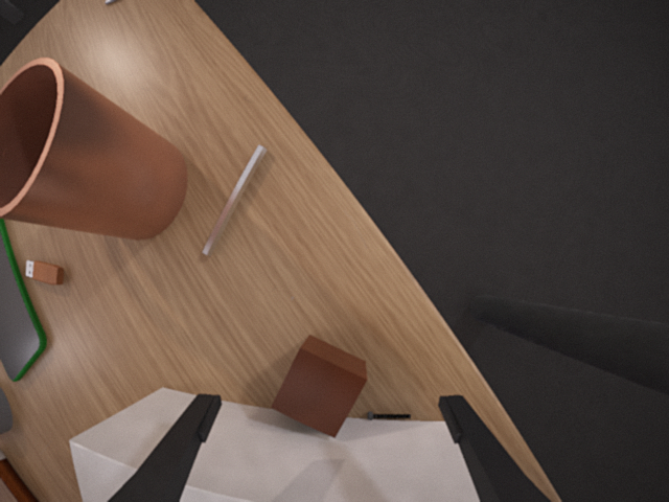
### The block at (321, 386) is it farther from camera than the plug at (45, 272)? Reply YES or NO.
NO

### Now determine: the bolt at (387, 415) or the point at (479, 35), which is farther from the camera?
the point at (479, 35)

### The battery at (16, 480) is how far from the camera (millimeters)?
181 mm

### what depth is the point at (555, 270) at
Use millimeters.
1041 mm

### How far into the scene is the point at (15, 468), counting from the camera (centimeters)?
19.3 cm

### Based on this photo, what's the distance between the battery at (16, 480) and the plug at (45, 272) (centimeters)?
23.2 cm

